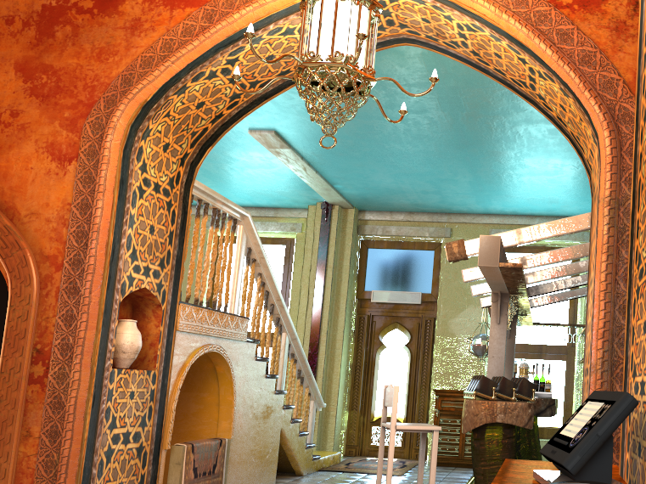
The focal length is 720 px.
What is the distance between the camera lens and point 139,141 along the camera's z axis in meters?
6.19

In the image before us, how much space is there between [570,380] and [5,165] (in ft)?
30.1

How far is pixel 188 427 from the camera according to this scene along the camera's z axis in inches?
317

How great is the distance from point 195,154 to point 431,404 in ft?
23.9

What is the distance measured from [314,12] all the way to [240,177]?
7.75 m

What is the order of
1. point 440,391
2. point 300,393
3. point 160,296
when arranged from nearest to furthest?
1. point 160,296
2. point 300,393
3. point 440,391

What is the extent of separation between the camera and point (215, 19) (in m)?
5.93

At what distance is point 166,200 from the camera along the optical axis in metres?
6.61

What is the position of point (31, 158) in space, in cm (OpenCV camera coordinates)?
(-212, -60, 615)

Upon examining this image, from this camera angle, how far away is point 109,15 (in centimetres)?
621

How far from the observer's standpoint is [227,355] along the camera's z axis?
772 centimetres

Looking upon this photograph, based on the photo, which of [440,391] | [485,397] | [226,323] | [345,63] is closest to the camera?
[345,63]

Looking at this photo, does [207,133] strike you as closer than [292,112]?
Yes

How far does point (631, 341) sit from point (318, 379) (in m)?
10.4

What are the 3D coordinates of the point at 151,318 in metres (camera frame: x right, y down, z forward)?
(-1.40, 0.67, 6.60)

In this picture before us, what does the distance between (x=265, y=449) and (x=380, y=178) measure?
451 cm

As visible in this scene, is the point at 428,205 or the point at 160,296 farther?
the point at 428,205

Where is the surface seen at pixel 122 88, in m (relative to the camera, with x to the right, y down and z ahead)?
(-1.46, -1.13, 6.03)

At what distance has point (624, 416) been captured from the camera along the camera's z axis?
2.01m

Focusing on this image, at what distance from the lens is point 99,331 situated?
5764 mm

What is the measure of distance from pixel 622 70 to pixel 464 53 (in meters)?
1.66

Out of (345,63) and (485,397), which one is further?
(485,397)

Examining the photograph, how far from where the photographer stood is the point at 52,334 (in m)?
5.81
